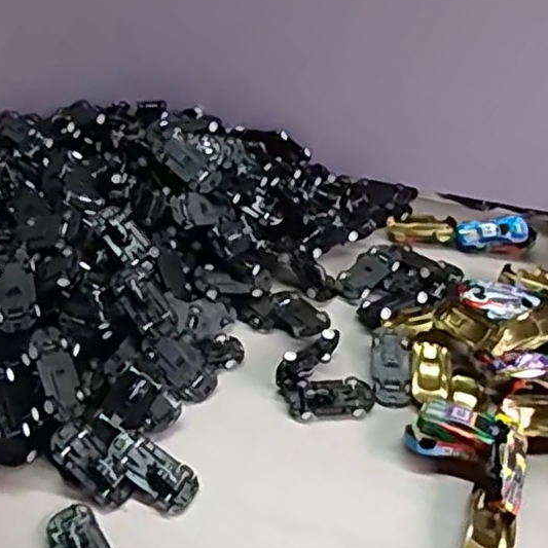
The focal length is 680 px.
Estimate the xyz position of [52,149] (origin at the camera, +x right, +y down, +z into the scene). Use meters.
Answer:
(-0.213, -0.120, 0.644)

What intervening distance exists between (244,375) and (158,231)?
0.136 m

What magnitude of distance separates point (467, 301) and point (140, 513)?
306 mm

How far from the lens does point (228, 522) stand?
0.460m

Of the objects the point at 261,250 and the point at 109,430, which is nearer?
the point at 109,430

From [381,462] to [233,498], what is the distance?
107mm

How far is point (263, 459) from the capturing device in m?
0.494

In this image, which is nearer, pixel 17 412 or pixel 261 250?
pixel 17 412

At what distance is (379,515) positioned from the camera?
46.9cm

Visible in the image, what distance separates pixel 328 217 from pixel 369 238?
0.160 ft

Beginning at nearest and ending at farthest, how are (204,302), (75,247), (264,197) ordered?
(75,247) → (204,302) → (264,197)

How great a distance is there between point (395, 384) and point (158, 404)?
0.181m

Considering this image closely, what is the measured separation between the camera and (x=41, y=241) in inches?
20.85

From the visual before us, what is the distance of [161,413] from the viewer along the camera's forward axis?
1.624 ft

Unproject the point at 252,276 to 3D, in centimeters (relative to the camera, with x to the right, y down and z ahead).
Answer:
(-1.8, 0.2, 57.7)

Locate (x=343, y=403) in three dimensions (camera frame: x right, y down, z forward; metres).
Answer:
(0.052, 0.097, 0.523)

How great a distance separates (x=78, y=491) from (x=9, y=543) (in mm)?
53

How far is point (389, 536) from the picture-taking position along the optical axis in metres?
0.459

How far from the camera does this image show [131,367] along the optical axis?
0.492m

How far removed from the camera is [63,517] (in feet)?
1.453

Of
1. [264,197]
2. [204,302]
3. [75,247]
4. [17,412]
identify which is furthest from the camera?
[264,197]

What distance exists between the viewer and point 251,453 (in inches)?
19.48

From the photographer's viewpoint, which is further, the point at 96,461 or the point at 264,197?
the point at 264,197
